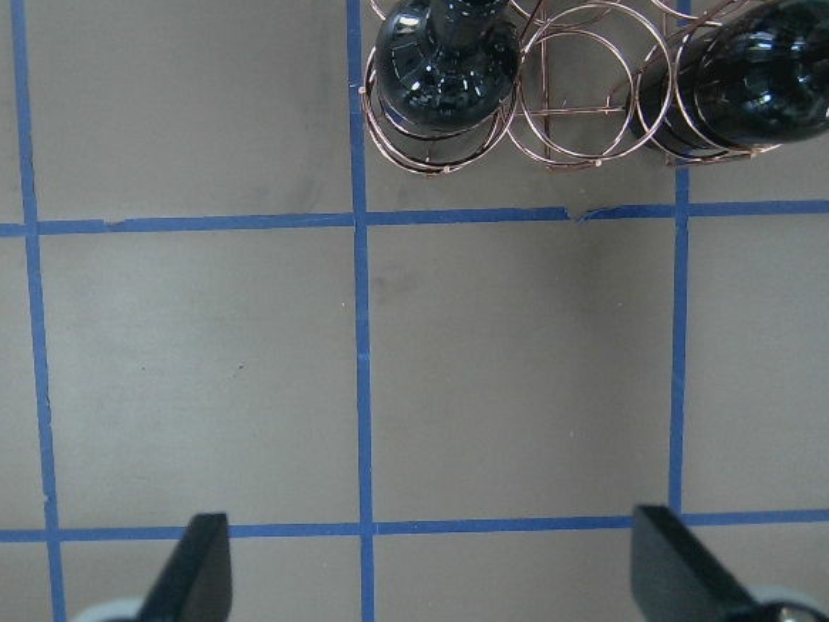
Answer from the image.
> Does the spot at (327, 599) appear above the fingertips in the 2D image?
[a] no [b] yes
a
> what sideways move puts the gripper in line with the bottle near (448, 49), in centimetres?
1.8 cm to the right
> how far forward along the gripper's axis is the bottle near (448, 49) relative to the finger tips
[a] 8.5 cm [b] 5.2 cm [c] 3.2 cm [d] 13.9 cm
d
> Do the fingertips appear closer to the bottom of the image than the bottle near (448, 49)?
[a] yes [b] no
a
